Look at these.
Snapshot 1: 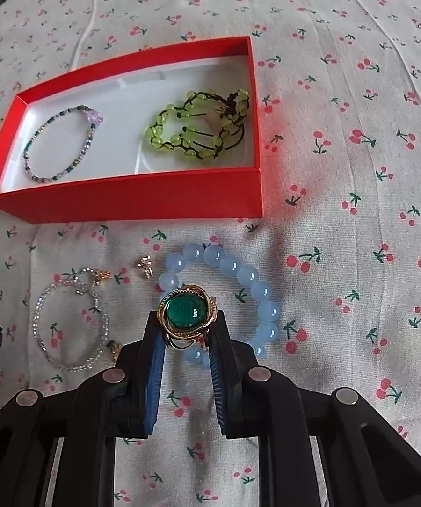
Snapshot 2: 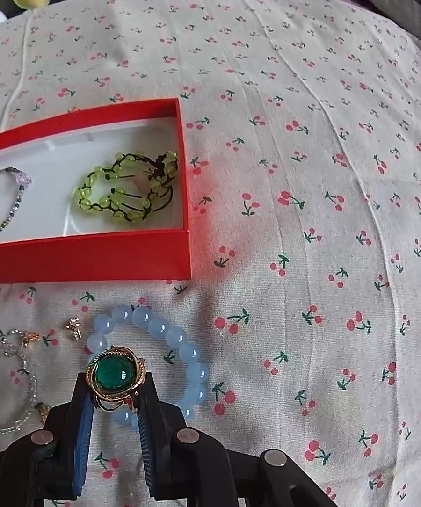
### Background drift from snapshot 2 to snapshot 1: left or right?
Right

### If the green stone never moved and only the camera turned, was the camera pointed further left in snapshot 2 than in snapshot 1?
No

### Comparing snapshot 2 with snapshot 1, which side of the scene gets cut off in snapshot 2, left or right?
Left

